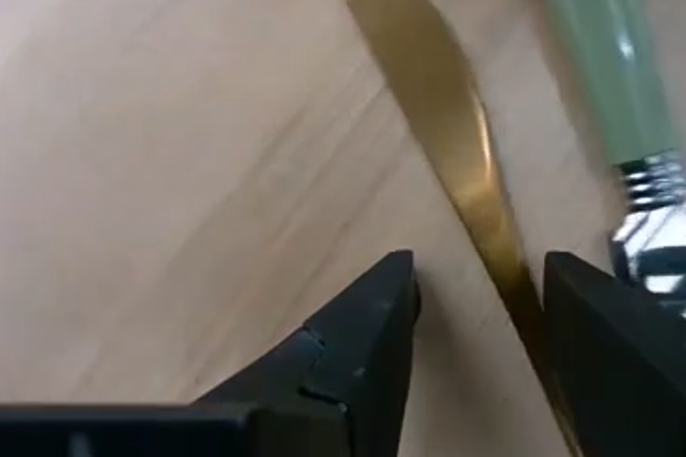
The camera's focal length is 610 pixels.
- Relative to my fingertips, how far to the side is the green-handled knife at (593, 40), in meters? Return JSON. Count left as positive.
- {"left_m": -0.02}
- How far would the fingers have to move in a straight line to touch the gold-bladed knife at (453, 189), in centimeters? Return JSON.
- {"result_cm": 2}
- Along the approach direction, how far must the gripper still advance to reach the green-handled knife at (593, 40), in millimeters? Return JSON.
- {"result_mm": 7}
